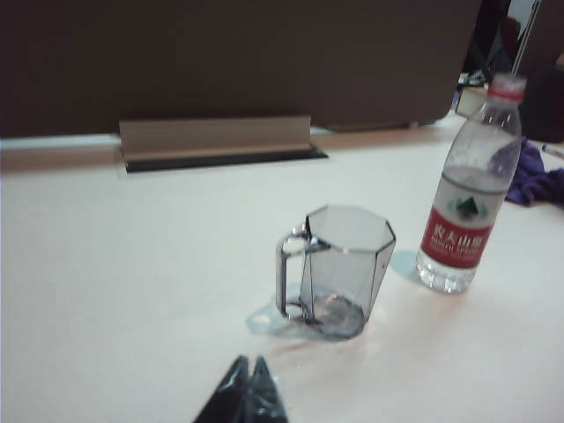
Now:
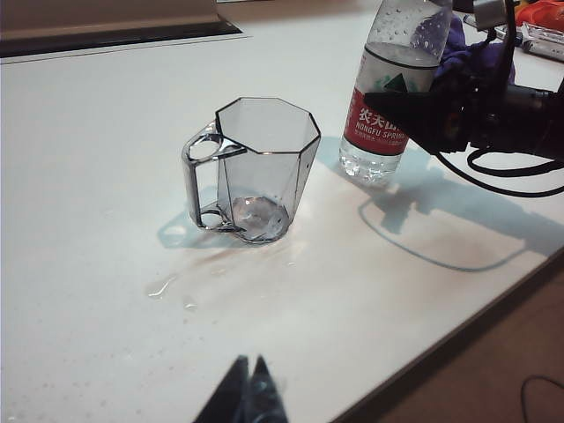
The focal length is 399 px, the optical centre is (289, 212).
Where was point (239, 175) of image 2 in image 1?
[321, 274]
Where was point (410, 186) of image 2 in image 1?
[487, 298]
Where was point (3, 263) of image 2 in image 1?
[122, 331]
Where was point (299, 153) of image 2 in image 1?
[375, 253]
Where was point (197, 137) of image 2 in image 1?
[289, 235]
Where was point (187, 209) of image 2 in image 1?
[274, 299]
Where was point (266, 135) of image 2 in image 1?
[347, 239]
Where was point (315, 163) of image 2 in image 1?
[391, 270]
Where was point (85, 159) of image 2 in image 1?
[194, 252]
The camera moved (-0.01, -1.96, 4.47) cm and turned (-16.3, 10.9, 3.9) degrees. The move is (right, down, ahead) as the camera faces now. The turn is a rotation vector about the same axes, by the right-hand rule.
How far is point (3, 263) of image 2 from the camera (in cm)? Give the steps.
Same point in image 1: (122, 331)
Lens distortion: small
With the camera's turn undone = (122, 331) rotated by (16.3, -10.9, -3.9) degrees = (40, 234)
Disparity in x = 40 - 3 = 37 px
Pixels from centre = 40 - 289 = -249 px
Depth = (focal length · move right - pixels from centre · move ahead) / disparity = (399 · (-0.01) - (-249) · 4.47) / 37 = (-3.99 - (-1113.03)) / 37 = 1109.04 / 37 = 30.0 cm
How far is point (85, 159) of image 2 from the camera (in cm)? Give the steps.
Same point in image 1: (194, 252)
Lens distortion: small
With the camera's turn undone = (194, 252) rotated by (16.3, -10.9, -3.9) degrees = (106, 146)
Disparity in x = 106 - 85 = 21 px
Pixels from centre = 106 - 289 = -183 px
Depth = (focal length · move right - pixels from centre · move ahead) / disparity = (399 · (-0.01) - (-183) · 4.47) / 21 = (-3.99 - (-818.01)) / 21 = 814.02 / 21 = 38.8 cm
